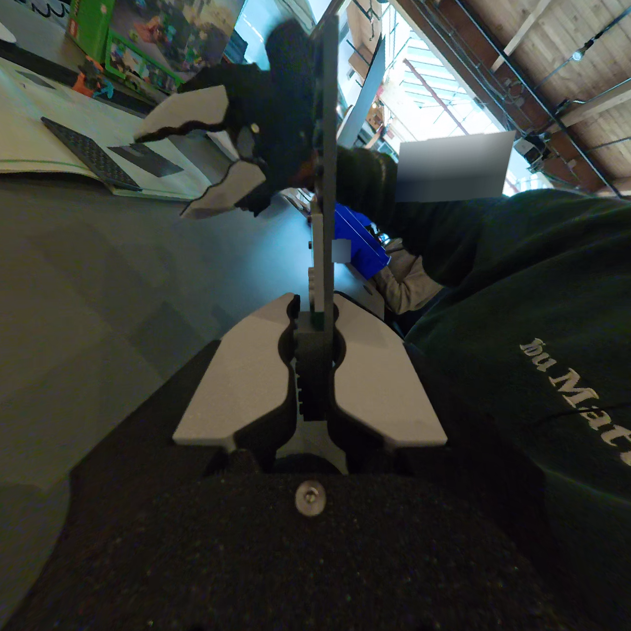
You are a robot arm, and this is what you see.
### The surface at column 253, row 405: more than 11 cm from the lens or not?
no

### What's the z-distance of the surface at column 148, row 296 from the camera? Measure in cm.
20.6 cm.

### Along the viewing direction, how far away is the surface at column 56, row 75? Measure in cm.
It's about 32.2 cm away.

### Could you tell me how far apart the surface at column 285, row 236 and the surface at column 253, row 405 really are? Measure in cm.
Approximately 48.7 cm.

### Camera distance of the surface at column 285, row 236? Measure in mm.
I'd estimate 521 mm.

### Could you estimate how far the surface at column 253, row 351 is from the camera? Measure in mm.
The surface at column 253, row 351 sits about 89 mm away.

